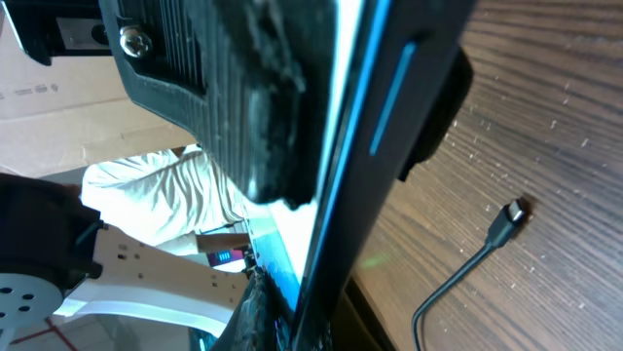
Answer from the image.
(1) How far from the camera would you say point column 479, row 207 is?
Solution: I'd say 0.173 metres.
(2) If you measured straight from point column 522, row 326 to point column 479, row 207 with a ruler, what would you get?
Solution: Roughly 0.065 metres.
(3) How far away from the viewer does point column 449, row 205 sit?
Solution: About 0.197 metres.
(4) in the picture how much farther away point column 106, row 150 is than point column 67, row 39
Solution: Point column 106, row 150 is farther by 0.729 metres.
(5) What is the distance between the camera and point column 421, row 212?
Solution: Maybe 0.227 metres.
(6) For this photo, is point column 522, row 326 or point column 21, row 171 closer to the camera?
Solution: Point column 522, row 326, by the look of it.
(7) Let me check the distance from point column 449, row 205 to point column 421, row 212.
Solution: My estimate is 0.032 metres.
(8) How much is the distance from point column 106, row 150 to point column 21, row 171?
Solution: It's about 0.195 metres.
